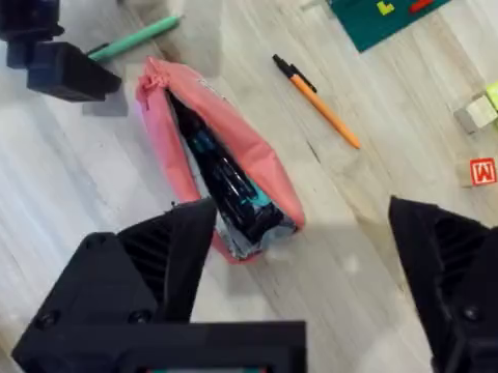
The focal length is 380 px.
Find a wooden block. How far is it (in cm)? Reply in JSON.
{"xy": [478, 114], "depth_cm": 43.5}
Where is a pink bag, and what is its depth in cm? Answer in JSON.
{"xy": [169, 82], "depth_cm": 34.8}
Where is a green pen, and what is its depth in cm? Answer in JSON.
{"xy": [167, 24], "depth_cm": 43.4}
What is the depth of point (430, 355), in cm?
43.6
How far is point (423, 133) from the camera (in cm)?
45.8
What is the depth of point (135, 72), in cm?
43.4
